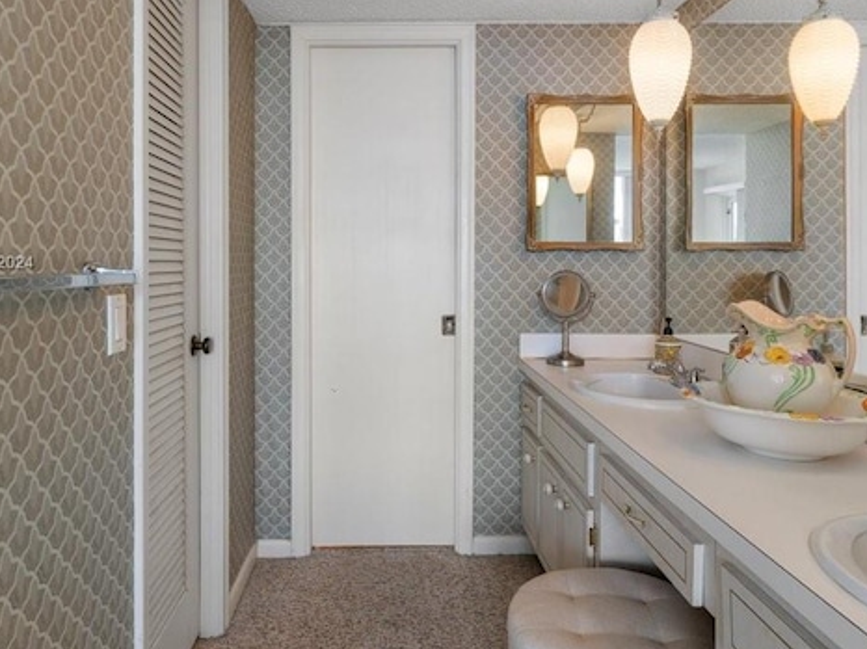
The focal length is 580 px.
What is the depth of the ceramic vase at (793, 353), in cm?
129.9
